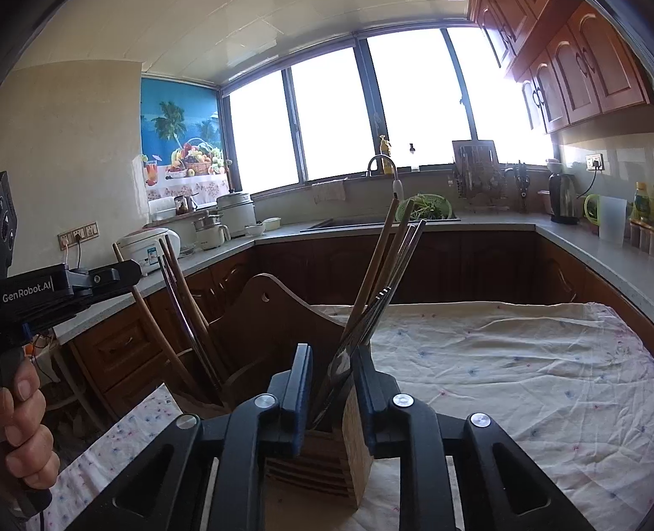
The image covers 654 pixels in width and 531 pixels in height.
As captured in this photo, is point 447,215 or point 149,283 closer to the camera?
point 149,283

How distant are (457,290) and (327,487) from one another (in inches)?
43.43

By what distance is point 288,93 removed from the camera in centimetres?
179.7

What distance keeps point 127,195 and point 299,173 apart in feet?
4.265

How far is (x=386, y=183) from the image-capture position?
5.105 feet

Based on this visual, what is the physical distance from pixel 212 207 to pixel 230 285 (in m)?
0.930

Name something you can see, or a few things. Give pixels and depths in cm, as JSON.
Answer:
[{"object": "desk", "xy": [514, 375], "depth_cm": 24.2}]

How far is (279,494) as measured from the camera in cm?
16.2

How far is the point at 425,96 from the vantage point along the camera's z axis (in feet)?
4.741

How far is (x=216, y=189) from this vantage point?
2.014m

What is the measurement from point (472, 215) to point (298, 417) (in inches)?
51.64

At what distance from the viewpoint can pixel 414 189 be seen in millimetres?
1507

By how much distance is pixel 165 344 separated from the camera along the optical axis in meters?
0.163

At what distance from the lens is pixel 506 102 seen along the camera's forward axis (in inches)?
47.18

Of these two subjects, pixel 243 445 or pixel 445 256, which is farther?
pixel 445 256

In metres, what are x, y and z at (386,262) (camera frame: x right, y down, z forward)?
(0.032, -0.002, 0.141)

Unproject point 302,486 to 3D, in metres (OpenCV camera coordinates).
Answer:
(-0.020, 0.172, 0.149)
